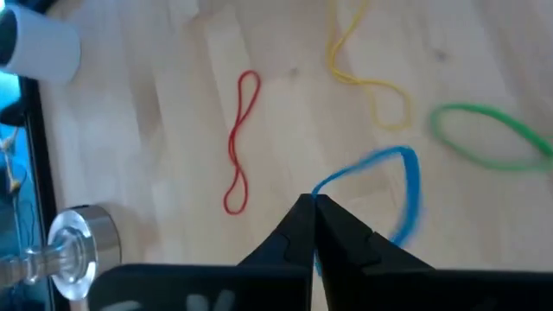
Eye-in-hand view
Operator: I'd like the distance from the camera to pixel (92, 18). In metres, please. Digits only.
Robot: 0.423
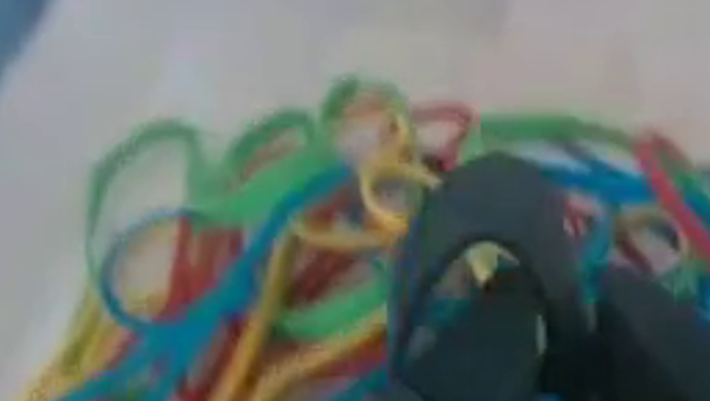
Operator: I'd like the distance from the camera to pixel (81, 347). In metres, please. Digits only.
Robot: 0.209
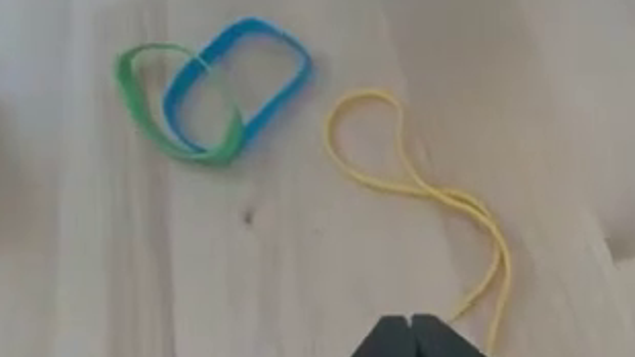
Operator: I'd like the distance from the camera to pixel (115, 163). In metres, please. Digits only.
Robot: 0.262
